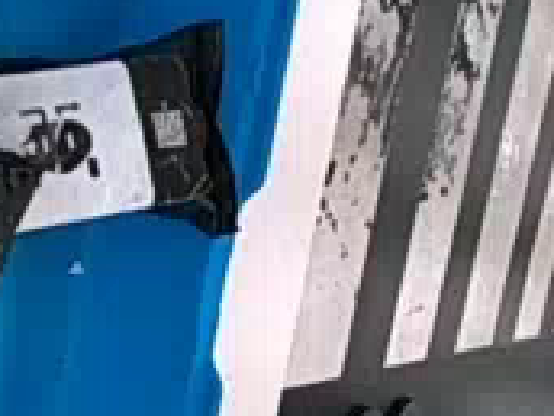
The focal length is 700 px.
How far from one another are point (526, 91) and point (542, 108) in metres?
0.319

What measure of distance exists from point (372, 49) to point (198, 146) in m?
1.850

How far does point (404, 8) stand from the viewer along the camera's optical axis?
2.167m

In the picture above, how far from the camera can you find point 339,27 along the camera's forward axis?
0.466 metres

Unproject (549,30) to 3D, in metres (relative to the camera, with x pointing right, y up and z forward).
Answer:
(1.266, 0.825, 3.380)

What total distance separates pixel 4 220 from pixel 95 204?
0.044 metres

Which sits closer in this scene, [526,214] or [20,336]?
[20,336]

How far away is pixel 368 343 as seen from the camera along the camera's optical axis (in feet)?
7.904

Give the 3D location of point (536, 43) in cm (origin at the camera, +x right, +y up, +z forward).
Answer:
(115.8, 73.5, 324.2)

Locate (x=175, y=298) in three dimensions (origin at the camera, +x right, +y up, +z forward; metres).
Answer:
(-0.045, -0.040, 0.300)

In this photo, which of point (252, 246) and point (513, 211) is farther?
point (513, 211)

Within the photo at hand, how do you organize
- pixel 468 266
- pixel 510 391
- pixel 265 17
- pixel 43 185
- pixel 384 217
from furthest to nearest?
pixel 510 391
pixel 468 266
pixel 384 217
pixel 265 17
pixel 43 185

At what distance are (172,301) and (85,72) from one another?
0.346ft

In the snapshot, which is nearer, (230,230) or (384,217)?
(230,230)

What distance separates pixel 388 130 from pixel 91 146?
2.028 metres

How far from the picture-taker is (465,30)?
8.446 ft

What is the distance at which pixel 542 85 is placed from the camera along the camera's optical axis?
11.357 feet

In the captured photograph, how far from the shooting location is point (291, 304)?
0.482 metres

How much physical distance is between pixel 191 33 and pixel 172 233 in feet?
0.276

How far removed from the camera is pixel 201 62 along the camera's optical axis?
0.284 metres

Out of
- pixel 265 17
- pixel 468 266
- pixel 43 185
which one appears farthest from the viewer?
pixel 468 266

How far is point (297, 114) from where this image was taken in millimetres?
443

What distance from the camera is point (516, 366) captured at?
4086 millimetres
